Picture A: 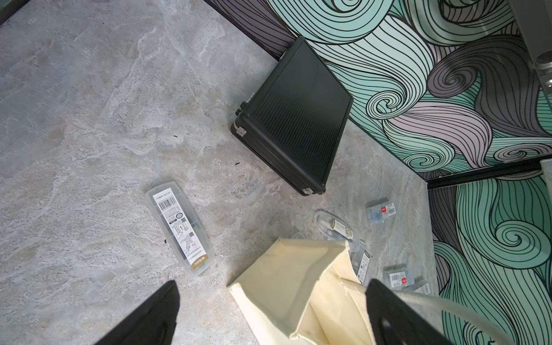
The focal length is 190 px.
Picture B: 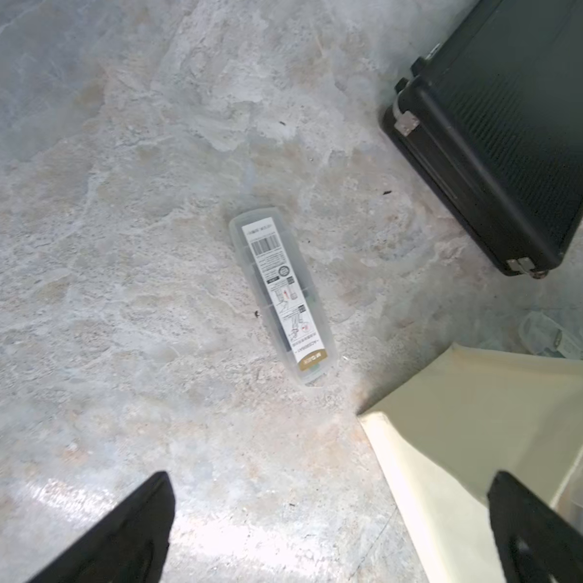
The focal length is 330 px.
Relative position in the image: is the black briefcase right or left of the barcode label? right
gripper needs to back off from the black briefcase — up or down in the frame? down
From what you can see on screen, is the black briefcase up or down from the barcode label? up
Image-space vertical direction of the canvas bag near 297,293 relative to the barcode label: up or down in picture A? down
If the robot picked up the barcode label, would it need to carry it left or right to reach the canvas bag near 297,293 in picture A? right
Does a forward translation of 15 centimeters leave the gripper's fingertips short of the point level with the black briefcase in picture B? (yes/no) yes
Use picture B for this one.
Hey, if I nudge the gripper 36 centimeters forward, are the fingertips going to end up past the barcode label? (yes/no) yes
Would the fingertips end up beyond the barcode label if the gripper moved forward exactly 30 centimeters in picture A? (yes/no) yes
